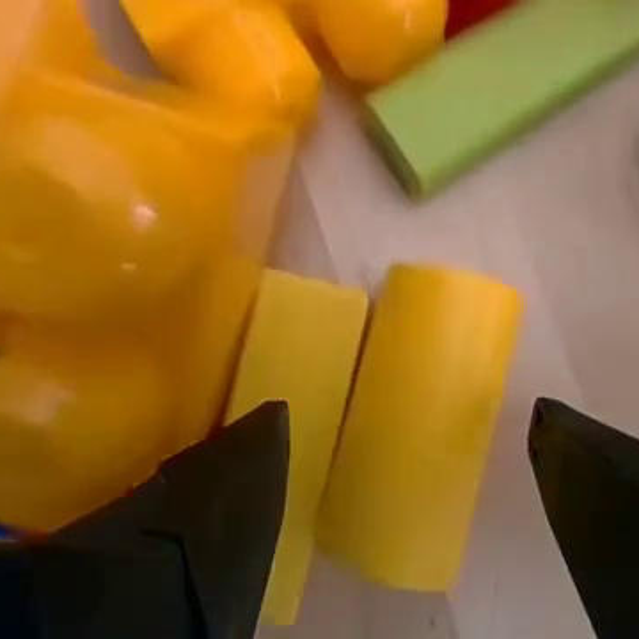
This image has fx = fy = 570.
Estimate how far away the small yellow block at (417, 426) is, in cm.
11.4
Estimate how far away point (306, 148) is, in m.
0.144
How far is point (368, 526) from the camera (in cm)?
11.5
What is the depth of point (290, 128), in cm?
12.6
